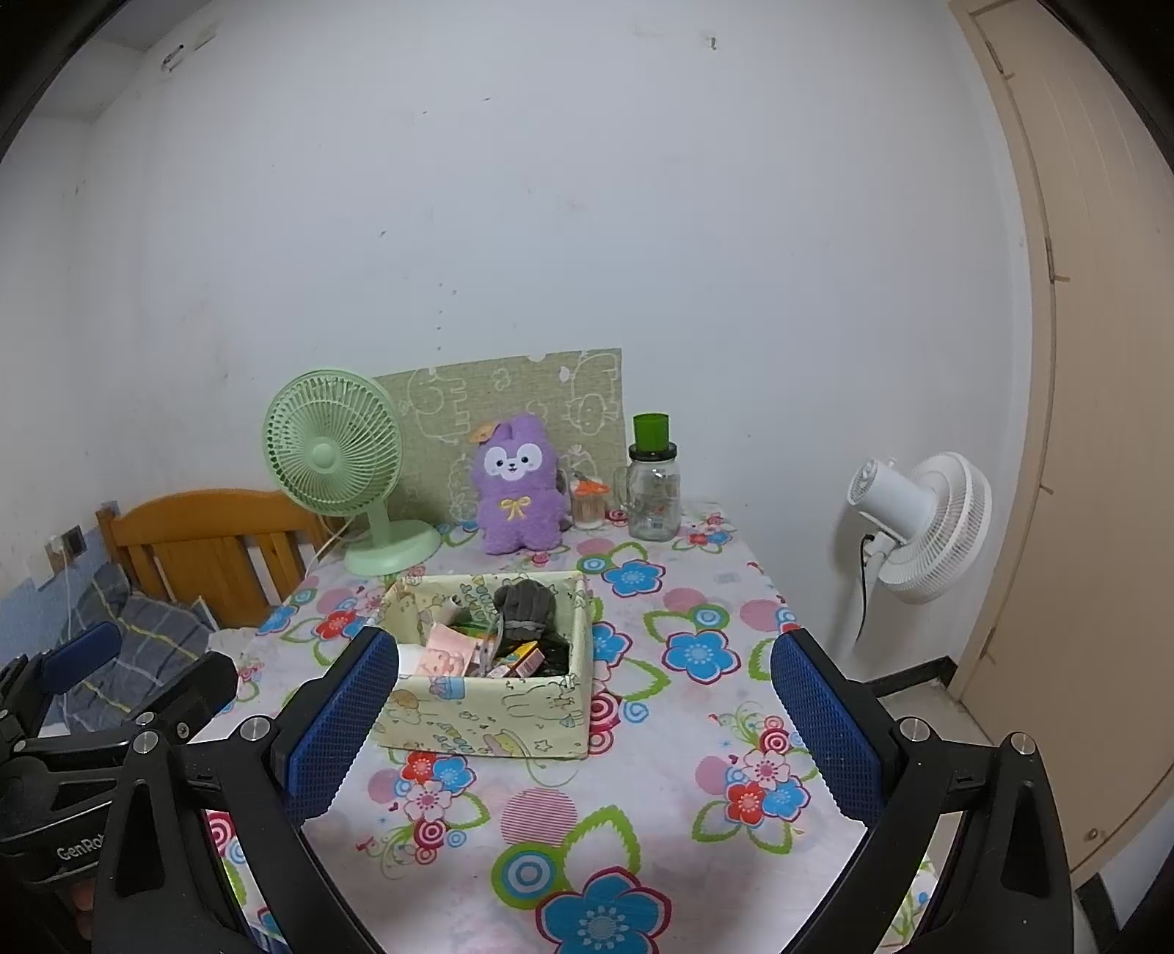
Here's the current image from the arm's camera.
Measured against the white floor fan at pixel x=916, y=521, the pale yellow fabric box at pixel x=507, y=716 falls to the left in the image.
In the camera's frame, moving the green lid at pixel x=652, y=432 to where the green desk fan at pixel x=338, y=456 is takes 420 millimetres left, 37 millimetres down and 96 millimetres back.
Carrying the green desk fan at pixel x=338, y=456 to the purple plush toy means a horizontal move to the right in the frame.
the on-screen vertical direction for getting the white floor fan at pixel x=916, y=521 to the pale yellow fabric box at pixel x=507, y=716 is down
